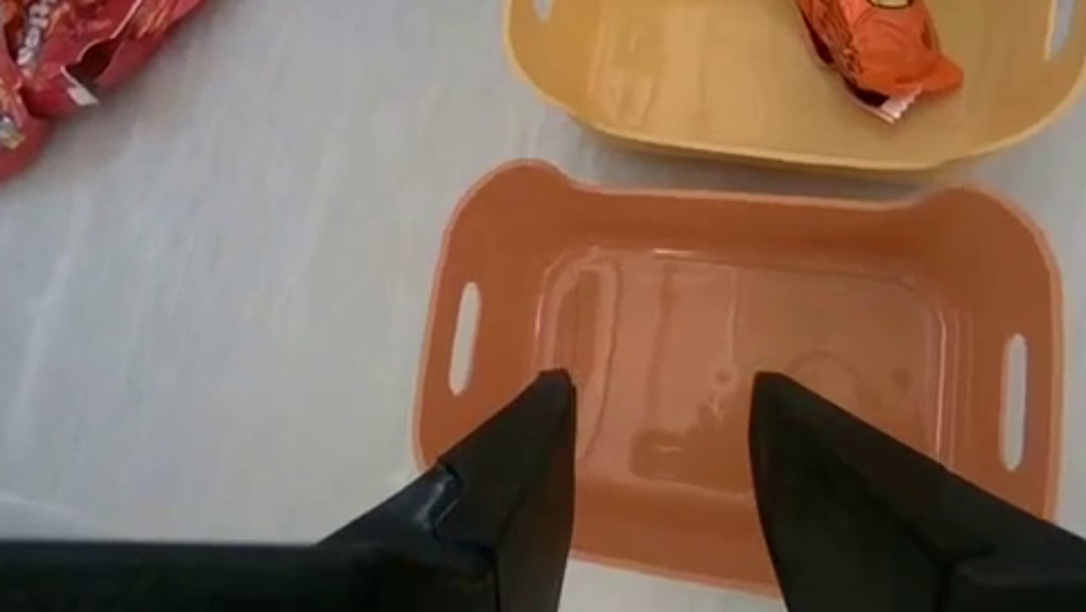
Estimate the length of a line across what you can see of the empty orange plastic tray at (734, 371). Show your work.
True span ≈ 15.7 cm
Opposite edges: (421, 363), (1059, 404)
Span in the image = √((1059 - 421)² + (404 - 363)²) = 639 px
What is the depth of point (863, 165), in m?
0.20
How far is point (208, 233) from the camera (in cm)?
30.0
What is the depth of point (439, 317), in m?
0.20
